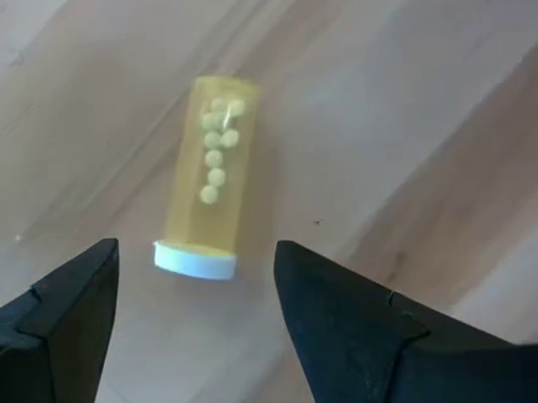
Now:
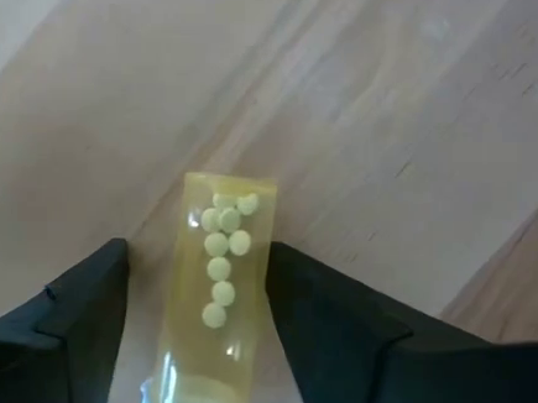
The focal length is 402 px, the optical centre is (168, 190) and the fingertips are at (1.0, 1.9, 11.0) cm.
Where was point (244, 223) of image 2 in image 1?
[234, 123]
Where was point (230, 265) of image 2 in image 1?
[222, 156]
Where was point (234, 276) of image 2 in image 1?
[225, 163]
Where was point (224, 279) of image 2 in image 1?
[217, 167]
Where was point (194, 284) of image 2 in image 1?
[195, 171]
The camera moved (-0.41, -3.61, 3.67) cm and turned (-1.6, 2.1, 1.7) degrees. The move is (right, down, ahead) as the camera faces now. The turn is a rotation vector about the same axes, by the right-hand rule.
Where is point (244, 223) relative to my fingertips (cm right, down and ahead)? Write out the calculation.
In image 1: (234, 123)
Lens distortion: small
With the camera's turn undone = (234, 123) rotated by (1.6, -2.1, -1.7) degrees = (217, 110)
Shift in y = 110 − 223 = -113 px
Pixels from centre = 110 − 190 = -80 px
Depth = (focal length × move down − pixels from centre × move ahead) / shift = (402 × (-3.61) − (-80) × 3.67) / (-113) = (-1451.22 − (-293.6)) / (-113) = -1157.62 / (-113) = 10.2 cm
Right of the camera = (x − centre x) × depth / focal length = (244 − 168) × 10.2 / 402 = 1.9 cm
Down from the camera = (y − centre y) × depth / focal length = (223 − 190) × 10.2 / 402 = 0.8 cm
From the fingertips = (right, down, depth) − fingertips = (1.9, 0.8, 10.2) − (1.0, 1.9, 11.0) = (0.9, -1.1, -0.8) cm
Is that point where the fingertips would close? maybe
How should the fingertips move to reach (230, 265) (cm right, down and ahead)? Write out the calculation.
In image 1: (222, 156)
Lens distortion: small
With the camera's turn undone = (222, 156) rotated by (1.6, -2.1, -1.7) degrees = (206, 143)
Shift in y = 143 − 265 = -122 px
Pixels from centre = 143 − 190 = -47 px
Depth = (focal length × move down − pixels from centre × move ahead) / shift = (402 × (-3.61) − (-47) × 3.67) / (-122) = (-1451.22 − (-172.49)) / (-122) = -1278.73 / (-122) = 10.5 cm
Right of the camera = (x − centre x) × depth / focal length = (230 − 168) × 10.5 / 402 = 1.6 cm
Down from the camera = (y − centre y) × depth / focal length = (265 − 190) × 10.5 / 402 = 2.0 cm
From the fingertips = (right, down, depth) − fingertips = (1.6, 2.0, 10.5) − (1.0, 1.9, 11.0) = (0.6, 0.1, -0.5) cm
Is that point where the fingertips would close? yes
